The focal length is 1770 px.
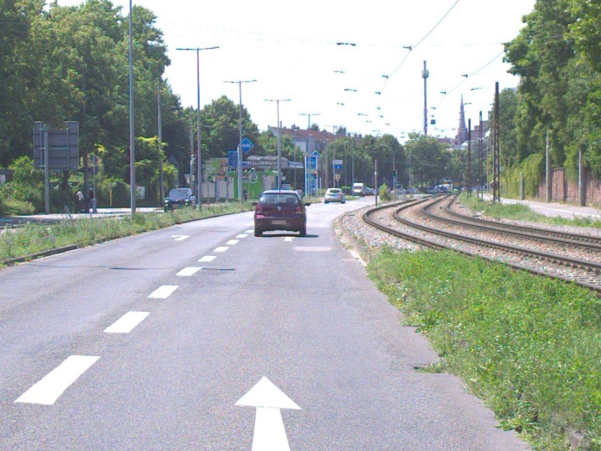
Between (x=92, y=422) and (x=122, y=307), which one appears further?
(x=122, y=307)

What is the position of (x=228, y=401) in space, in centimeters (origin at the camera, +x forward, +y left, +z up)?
(1287, 52, -127)

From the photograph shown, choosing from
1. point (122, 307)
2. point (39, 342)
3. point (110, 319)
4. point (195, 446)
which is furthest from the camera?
point (122, 307)

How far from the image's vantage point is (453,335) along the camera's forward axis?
714 inches

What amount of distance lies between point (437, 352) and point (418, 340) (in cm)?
124

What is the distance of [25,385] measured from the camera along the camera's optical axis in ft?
44.7

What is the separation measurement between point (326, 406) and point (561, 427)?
238 cm

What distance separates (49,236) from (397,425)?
2887 centimetres

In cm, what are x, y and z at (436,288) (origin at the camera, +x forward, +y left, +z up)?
(2290, -175, -81)

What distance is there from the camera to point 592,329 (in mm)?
14424

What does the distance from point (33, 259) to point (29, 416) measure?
23595 millimetres

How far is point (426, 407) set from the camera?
41.7 ft

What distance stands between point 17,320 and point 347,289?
26.0ft

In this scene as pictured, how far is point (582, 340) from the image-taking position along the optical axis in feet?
45.2

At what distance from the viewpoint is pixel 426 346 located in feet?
58.4

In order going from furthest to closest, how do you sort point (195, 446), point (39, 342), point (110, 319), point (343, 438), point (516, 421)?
point (110, 319), point (39, 342), point (516, 421), point (343, 438), point (195, 446)

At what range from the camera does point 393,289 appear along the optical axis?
26.5 meters

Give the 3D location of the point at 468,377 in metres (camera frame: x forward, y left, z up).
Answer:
(14.73, -1.39, -1.25)

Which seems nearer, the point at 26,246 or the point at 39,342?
the point at 39,342

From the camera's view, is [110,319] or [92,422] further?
[110,319]

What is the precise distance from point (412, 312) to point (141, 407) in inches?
403

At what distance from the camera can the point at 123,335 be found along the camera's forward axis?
18131 millimetres

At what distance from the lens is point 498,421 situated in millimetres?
12199
